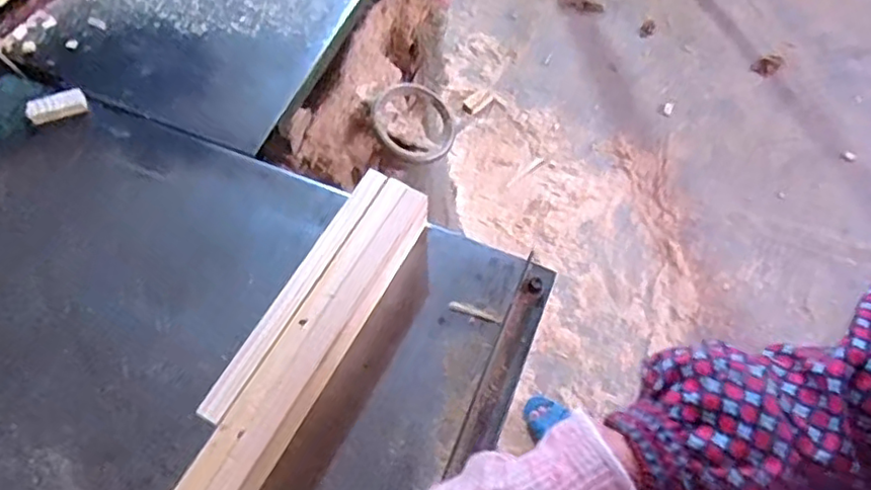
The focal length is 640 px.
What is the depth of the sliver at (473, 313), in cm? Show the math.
Endpoints: (447, 303), (500, 320)
Physical span ≈ 4.6 cm
Span in pixels = √((500 - 447)² + (320 - 303)²) = 56 px
Depth = focal length × physical span / span in pixels = 640 × 4.6 / 56 = 52.6 cm
